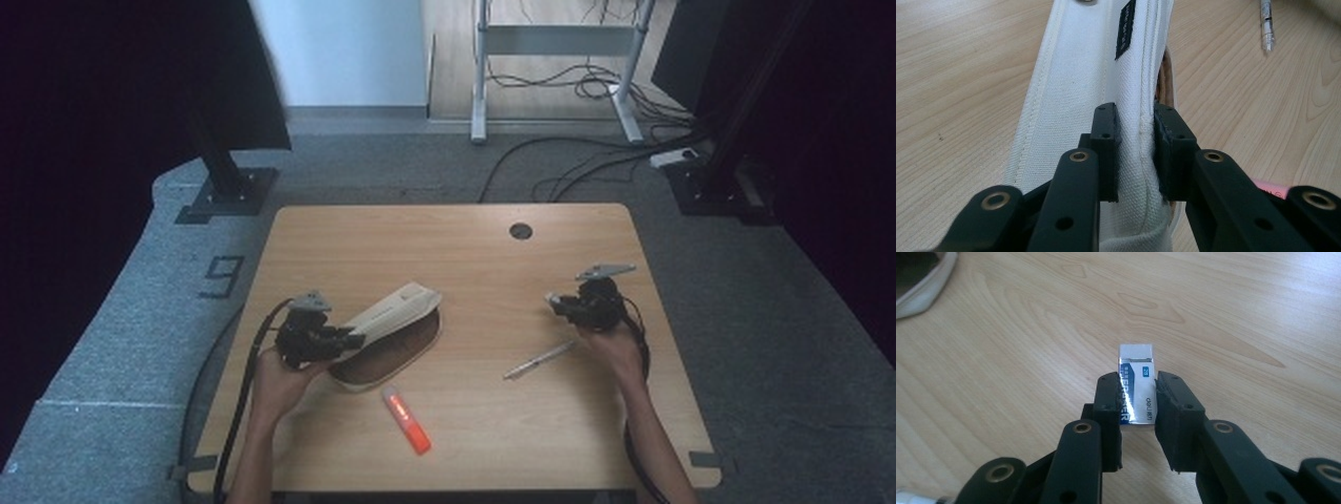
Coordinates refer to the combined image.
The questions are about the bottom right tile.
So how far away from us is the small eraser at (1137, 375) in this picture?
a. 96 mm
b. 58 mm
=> a. 96 mm
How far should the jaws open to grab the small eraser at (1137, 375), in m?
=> 0.014 m
